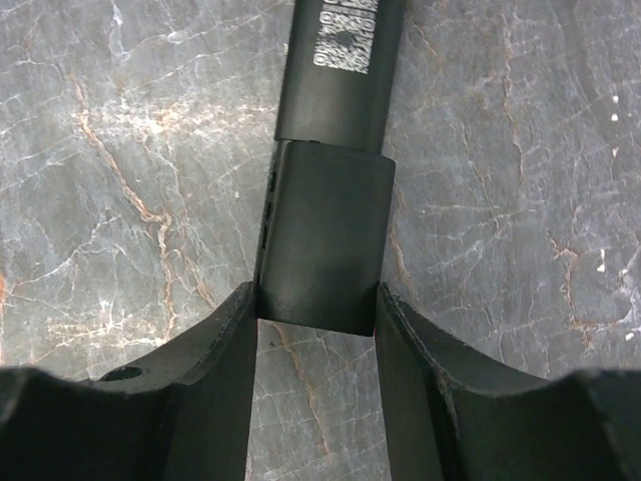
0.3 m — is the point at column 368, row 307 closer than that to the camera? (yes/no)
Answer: Yes
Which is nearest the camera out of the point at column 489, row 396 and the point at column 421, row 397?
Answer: The point at column 489, row 396
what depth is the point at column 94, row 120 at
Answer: Roughly 0.162 m
